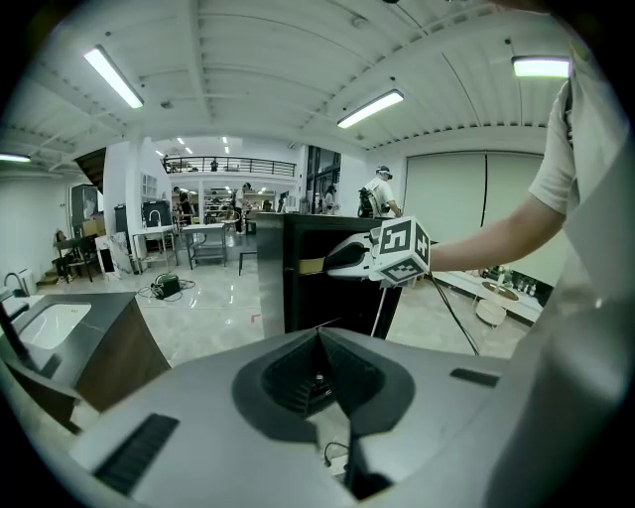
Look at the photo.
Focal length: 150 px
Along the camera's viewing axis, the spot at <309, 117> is 227.5 centimetres out.
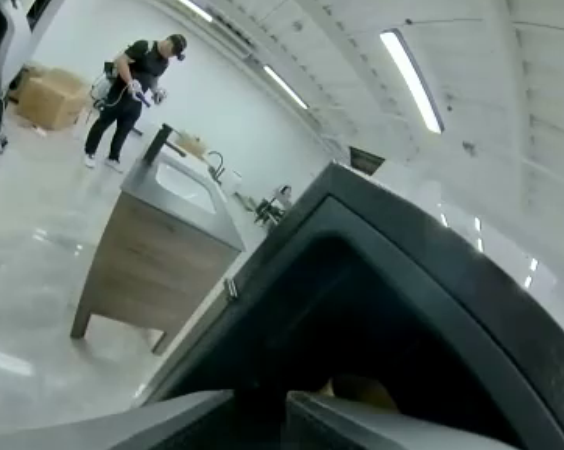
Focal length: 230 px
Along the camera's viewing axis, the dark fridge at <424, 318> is 7.0 centimetres out.
